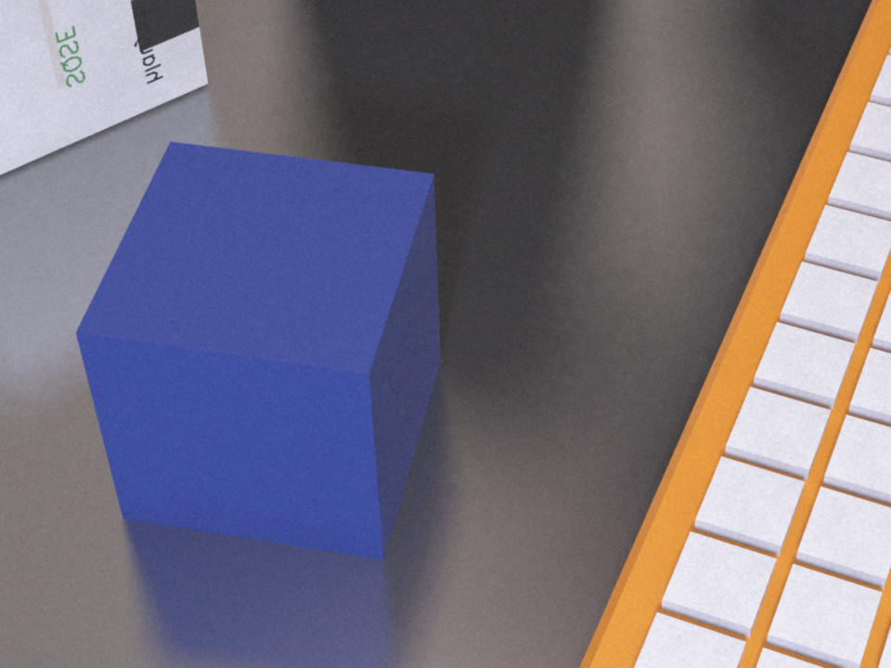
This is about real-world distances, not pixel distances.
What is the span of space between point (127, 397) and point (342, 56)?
0.513 ft

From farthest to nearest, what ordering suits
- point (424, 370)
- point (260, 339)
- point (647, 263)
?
1. point (647, 263)
2. point (424, 370)
3. point (260, 339)

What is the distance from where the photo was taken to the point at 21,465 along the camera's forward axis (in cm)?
34.9

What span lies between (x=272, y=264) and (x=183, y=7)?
0.125 meters

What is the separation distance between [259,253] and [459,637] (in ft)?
0.261

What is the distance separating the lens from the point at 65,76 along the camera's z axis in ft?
1.327

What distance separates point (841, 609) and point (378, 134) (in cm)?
17.4

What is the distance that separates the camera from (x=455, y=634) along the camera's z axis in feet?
1.045

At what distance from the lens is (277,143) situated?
417 millimetres

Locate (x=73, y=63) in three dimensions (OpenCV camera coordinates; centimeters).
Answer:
(-8.7, -6.3, 40.4)

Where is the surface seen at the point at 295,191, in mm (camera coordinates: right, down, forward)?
(-28, -27, 325)

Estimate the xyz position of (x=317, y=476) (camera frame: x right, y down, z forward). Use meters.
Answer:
(-0.023, 0.026, 0.316)

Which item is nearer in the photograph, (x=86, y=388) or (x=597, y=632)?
(x=597, y=632)

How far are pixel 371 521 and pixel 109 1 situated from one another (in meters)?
0.150

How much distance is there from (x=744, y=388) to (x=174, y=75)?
16.8 centimetres

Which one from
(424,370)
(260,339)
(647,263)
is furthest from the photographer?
(647,263)

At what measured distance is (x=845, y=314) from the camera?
1.147ft

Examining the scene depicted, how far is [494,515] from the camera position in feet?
1.107

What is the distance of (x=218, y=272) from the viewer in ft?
1.019

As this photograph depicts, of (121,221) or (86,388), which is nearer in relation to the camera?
(86,388)

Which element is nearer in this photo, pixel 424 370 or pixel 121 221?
pixel 424 370

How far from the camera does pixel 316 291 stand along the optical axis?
12.08 inches

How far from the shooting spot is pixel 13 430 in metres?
0.355
